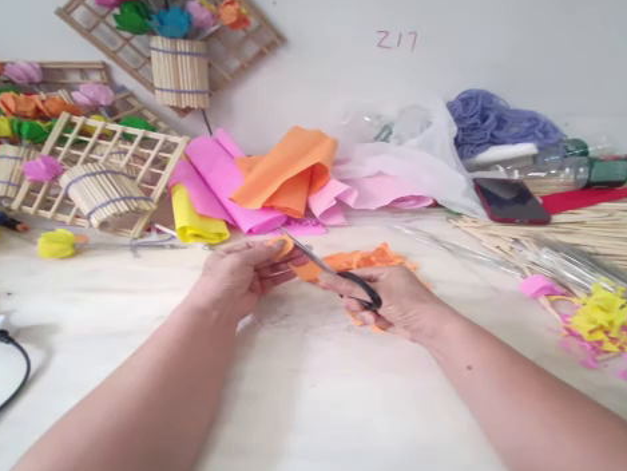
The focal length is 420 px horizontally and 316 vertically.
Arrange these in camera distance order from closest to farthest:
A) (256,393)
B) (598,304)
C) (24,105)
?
(256,393) < (598,304) < (24,105)

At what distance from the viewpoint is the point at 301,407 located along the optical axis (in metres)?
0.294

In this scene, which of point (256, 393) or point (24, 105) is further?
point (24, 105)

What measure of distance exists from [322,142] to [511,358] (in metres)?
0.509

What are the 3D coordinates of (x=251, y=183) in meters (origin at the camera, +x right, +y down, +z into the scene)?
(-0.080, -0.086, 0.561)

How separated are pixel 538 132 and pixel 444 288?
0.416m

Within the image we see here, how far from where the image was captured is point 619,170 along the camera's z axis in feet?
2.072

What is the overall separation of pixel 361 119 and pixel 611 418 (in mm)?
637

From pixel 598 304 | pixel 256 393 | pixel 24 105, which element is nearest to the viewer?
pixel 256 393

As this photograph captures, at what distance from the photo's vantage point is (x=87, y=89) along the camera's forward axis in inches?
25.32

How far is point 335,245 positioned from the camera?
529mm

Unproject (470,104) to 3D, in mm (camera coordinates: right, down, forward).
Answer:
(240, -260, 680)

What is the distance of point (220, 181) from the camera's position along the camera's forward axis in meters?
0.626

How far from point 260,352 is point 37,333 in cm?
20.8

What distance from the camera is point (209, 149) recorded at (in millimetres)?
676

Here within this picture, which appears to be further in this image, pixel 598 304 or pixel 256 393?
pixel 598 304

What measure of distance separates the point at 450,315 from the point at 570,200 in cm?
43.6

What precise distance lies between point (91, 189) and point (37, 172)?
8.7 centimetres

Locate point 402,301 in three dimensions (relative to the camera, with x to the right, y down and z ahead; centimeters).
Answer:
(7.0, 7.0, 32.3)

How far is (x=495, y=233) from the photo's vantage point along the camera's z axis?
0.549 metres

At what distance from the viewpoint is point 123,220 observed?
1.805 feet

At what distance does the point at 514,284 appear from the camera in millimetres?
456
